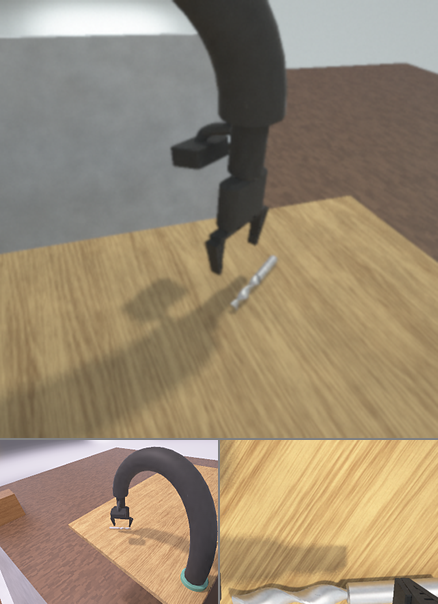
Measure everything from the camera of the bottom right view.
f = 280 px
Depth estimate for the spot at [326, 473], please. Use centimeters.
Roughly 15.2 centimeters
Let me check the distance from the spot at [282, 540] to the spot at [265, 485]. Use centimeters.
Roughly 3.3 centimeters
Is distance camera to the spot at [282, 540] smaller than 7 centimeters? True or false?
False
